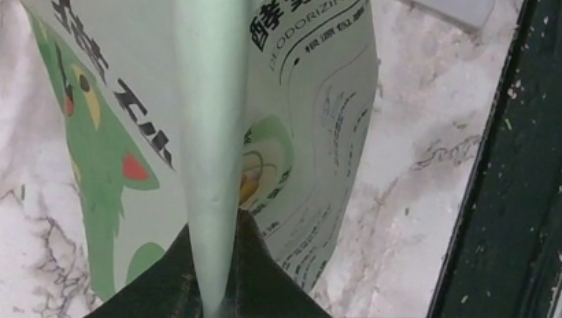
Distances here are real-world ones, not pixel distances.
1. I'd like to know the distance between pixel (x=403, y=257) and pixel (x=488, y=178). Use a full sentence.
Between pixel (x=403, y=257) and pixel (x=488, y=178), the distance is 6.6cm.
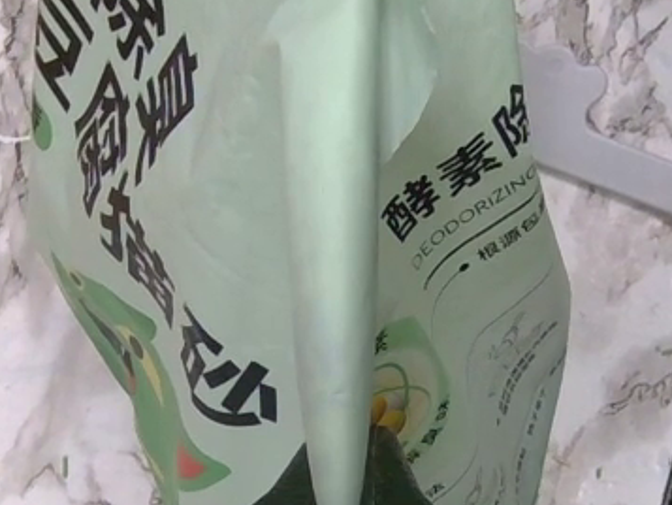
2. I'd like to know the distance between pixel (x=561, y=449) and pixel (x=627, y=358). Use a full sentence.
Between pixel (x=561, y=449) and pixel (x=627, y=358), the distance is 4.7cm.
